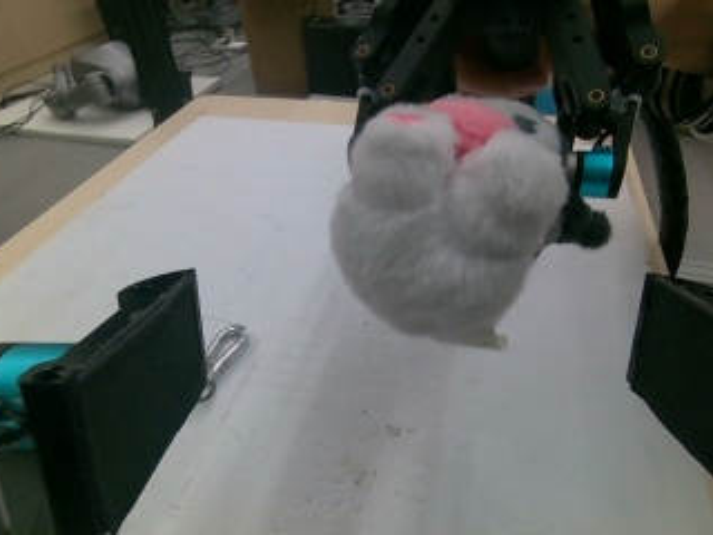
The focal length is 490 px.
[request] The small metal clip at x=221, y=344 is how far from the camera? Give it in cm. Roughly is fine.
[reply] 33 centimeters.
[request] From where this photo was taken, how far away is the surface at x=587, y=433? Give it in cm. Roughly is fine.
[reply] 27 centimeters.
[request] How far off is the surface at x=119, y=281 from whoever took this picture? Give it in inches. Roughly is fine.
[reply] 15 inches.
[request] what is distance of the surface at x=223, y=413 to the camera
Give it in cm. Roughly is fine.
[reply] 29 centimeters.
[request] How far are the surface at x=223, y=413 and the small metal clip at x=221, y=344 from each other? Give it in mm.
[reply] 53 millimeters.
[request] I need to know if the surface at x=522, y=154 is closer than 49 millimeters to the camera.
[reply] No.
